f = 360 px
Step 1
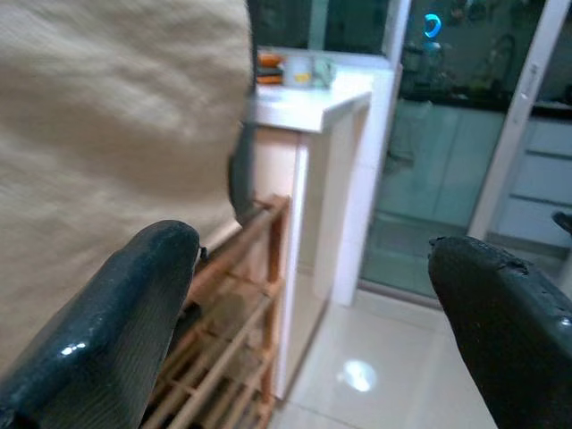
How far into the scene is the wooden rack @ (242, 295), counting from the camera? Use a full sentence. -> The wooden rack @ (242, 295) appears at a camera distance of 63.5 centimetres.
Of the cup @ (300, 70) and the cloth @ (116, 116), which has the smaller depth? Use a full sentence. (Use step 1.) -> Out of the cup @ (300, 70) and the cloth @ (116, 116), closest to the camera is the cloth.
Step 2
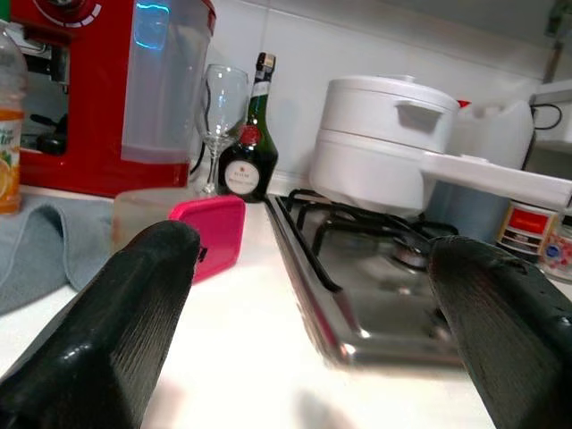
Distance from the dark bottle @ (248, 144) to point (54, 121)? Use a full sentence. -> distance from point (54, 121) to the dark bottle @ (248, 144) is roughly 32.4 centimetres
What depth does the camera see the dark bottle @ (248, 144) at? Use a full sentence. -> In this image, the depth of the dark bottle @ (248, 144) is roughly 57.2 centimetres.
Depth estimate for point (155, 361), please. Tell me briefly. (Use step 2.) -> Measured from the camera, point (155, 361) is 7.6 centimetres away.
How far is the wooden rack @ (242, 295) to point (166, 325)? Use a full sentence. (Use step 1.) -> The estimated distance from point (166, 325) to the wooden rack @ (242, 295) is 56.8 centimetres.
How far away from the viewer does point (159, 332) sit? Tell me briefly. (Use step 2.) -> The z-distance from the camera to point (159, 332) is 7.5 centimetres.
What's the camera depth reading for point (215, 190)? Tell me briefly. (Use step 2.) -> The camera's distance to point (215, 190) comes out to 58.0 centimetres.
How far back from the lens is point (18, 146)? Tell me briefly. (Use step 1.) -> From the lens, point (18, 146) is about 20.4 centimetres away.
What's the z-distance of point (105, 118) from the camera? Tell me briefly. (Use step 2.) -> The camera sees point (105, 118) at a depth of 43.4 centimetres.
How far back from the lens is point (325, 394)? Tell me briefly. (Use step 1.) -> The photo places point (325, 394) at a depth of 95.4 centimetres.
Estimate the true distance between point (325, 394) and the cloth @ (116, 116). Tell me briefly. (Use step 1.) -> Straight-line distance, point (325, 394) to the cloth @ (116, 116): 92.2 centimetres.
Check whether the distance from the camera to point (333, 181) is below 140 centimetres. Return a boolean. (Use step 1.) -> true
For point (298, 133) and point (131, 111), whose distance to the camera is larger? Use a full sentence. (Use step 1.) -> Seen from the camera, of point (298, 133) and point (131, 111) the further one is point (298, 133).
